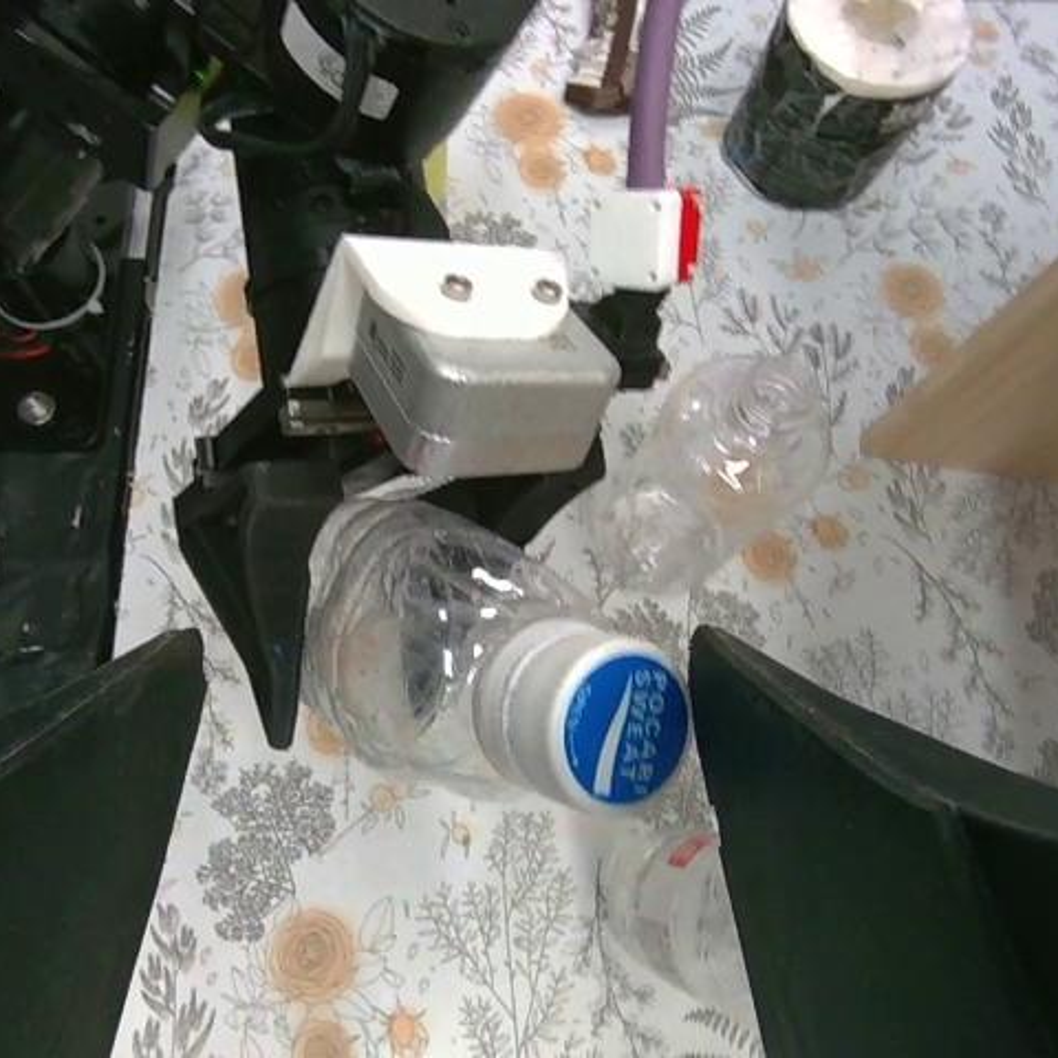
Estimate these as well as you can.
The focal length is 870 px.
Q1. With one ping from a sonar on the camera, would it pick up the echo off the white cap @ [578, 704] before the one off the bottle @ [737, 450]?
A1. yes

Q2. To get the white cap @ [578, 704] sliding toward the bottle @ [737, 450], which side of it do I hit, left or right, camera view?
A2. left

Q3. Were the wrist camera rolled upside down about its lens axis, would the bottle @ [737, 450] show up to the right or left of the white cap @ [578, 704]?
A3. left

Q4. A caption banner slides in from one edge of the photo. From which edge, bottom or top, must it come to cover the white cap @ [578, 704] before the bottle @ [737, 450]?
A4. bottom

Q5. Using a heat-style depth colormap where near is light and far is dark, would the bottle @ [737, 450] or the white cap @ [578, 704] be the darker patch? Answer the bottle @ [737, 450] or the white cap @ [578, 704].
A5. the bottle

